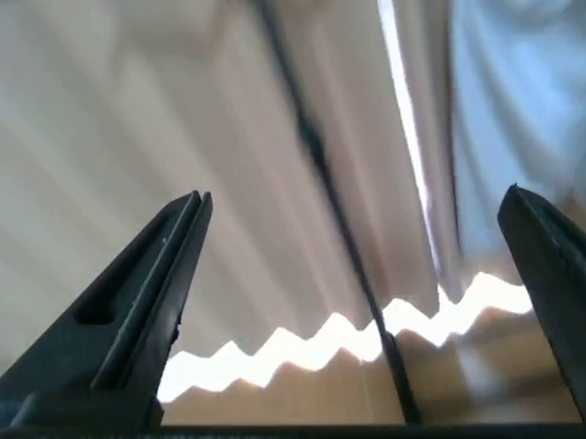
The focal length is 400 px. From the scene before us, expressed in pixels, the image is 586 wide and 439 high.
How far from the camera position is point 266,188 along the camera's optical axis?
36.29 inches

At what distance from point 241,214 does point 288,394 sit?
679 millimetres

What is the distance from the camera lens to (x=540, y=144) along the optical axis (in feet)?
2.116

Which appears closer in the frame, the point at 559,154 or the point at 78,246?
the point at 559,154

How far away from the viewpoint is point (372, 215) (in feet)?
3.393

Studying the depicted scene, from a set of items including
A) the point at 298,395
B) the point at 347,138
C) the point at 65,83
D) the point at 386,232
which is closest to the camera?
the point at 65,83

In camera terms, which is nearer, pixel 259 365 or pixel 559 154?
pixel 559 154

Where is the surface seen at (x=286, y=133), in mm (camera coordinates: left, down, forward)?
(13, -167, 781)

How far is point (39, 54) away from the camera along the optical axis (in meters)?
0.696

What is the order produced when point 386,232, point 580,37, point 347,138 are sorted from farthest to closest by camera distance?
point 386,232 → point 347,138 → point 580,37

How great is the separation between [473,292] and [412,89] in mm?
772

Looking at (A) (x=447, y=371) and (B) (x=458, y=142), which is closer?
(B) (x=458, y=142)

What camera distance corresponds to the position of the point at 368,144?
0.858 metres

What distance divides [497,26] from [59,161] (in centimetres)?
83.0

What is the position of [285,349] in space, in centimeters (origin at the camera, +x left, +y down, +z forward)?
(2.8, 44.5, 138.3)

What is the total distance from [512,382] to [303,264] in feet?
2.112

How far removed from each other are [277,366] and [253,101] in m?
0.923

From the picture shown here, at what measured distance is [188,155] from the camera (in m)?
0.803

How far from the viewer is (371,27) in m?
0.657

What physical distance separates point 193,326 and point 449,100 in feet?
3.250

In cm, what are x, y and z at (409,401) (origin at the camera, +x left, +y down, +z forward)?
(-31.7, 49.9, 107.3)

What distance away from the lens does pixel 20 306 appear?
3.701ft

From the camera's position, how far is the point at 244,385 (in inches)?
52.97
